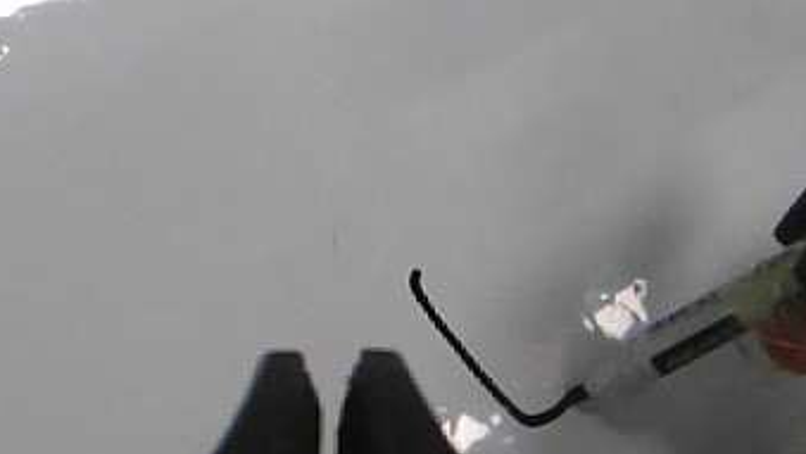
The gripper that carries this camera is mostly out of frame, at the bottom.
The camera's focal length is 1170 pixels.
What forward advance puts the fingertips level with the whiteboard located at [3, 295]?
approx. 15.5 cm
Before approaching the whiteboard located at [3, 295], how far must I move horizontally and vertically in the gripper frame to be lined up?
left by 7.8 cm; down by 7.2 cm
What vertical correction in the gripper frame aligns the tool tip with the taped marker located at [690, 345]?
down by 11.3 cm
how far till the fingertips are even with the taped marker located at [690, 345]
approx. 19.5 cm
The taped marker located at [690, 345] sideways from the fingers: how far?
right by 10.6 cm
